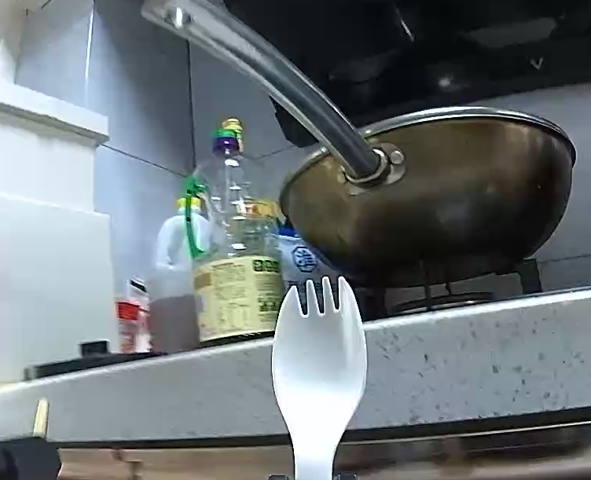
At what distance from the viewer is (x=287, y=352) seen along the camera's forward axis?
13.1cm

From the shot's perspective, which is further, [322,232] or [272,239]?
[272,239]

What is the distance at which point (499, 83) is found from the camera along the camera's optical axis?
714 millimetres

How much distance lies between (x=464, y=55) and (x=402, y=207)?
44.9cm

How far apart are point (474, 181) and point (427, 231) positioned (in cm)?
6.6

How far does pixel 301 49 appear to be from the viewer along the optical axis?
2.547ft

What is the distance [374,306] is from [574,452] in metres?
0.436

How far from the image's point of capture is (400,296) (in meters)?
0.554

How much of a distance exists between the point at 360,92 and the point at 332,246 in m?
0.410

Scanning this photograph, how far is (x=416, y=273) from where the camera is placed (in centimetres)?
48.4

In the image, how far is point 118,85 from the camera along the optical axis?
84.0 centimetres

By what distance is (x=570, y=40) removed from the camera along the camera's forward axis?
2.108ft

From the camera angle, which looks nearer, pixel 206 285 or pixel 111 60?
pixel 206 285

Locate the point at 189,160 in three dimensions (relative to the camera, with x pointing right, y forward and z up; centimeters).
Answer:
(-22.1, 100.2, 17.4)

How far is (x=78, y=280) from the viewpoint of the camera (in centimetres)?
54.5

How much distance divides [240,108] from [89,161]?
0.438 meters

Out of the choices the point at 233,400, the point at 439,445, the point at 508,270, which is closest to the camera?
the point at 439,445

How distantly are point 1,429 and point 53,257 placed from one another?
239 millimetres

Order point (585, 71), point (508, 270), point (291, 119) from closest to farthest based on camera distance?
point (508, 270), point (585, 71), point (291, 119)

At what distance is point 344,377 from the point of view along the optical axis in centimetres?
12.4

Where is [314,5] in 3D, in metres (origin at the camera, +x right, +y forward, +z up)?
(0.027, 0.731, 0.390)

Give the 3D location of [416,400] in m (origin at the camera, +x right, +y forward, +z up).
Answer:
(0.049, 0.183, -0.063)

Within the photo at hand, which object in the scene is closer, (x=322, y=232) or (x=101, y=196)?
(x=322, y=232)
